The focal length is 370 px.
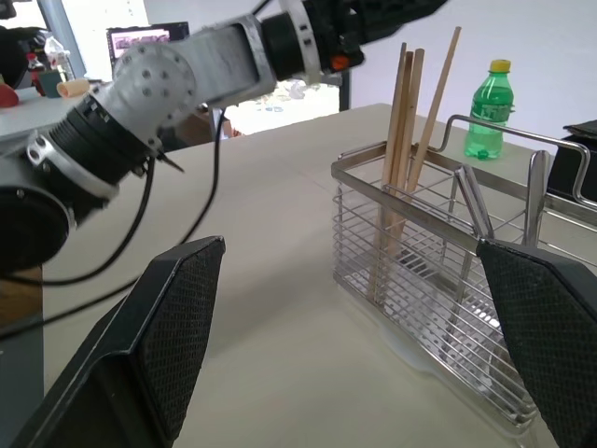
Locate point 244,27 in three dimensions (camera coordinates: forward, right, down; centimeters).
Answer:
(24.6, -3.3, -13.3)

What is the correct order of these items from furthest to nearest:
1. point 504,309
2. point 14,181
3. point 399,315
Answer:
1. point 399,315
2. point 14,181
3. point 504,309

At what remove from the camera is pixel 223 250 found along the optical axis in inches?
4.35

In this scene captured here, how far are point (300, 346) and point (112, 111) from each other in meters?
0.233

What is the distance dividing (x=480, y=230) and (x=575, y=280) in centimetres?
16.0

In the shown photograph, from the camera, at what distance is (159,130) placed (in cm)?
24.9

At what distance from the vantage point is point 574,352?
65 millimetres

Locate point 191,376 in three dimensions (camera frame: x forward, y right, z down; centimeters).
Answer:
(7.6, -2.1, 3.1)

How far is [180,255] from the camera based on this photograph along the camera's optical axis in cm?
8.1

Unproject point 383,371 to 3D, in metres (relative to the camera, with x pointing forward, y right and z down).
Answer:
(0.295, 0.072, 0.118)

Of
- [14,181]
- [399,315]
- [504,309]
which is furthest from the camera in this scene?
[399,315]

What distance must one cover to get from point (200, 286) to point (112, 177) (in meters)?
0.202

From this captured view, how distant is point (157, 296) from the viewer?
2.62 inches

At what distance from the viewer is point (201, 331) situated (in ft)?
0.272

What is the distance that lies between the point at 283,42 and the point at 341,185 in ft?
0.398

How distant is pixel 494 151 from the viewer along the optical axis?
648mm

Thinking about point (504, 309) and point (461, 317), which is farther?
point (461, 317)

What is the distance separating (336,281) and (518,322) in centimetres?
30.5

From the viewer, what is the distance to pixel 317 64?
0.848 feet

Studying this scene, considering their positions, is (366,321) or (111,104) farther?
(366,321)

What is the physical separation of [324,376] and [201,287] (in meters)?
0.241

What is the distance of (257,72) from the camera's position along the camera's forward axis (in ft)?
0.842

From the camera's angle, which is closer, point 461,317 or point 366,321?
point 461,317
